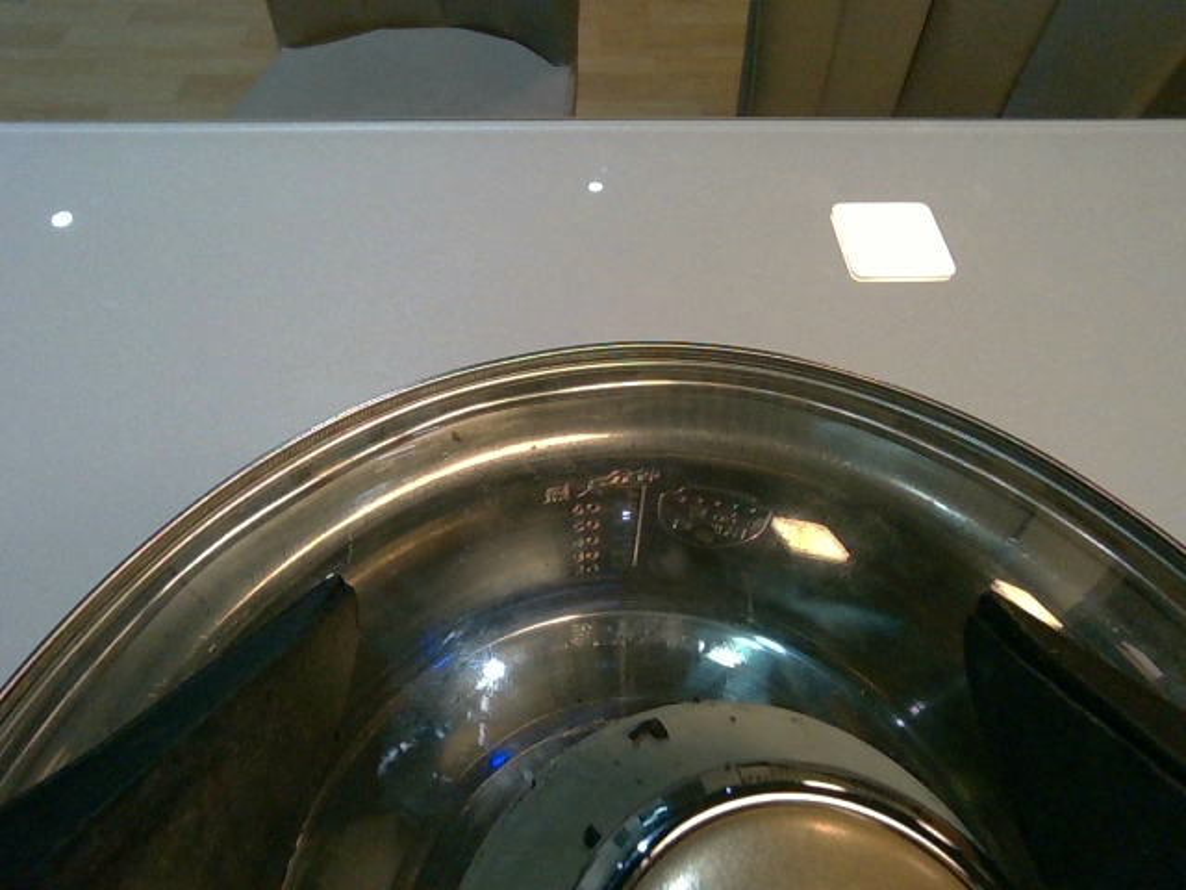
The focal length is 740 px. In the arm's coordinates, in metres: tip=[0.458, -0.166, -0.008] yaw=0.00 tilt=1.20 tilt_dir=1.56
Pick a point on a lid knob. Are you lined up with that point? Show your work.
Lid knob: pixel (781, 859)
Spot straight below the gripper: (592, 865)
Gap right in the image ≈ 0.008 m
Gap up in the image ≈ -0.034 m
Image right, in the arm's axes = (cos(yaw), sin(yaw)) = (cos(0.00), sin(0.00)) = (1.000, 0.000)
Image up, in the arm's axes = (-sin(yaw), cos(yaw)) = (0.000, 1.000)
Move = gap right × image right + gap up × image up = 0.008 × (1.000, 0.000) + (-0.034) × (0.000, 1.000) = (0.008, -0.034) m
Target = tip + move = (0.458, -0.166) + (0.008, -0.034) = (0.466, -0.200) m
Distance to move = √(0.008² + (-0.034)²) = 0.035 m
Lined up (within 0.02 m)? 0.035 ≥ 0.02, so no
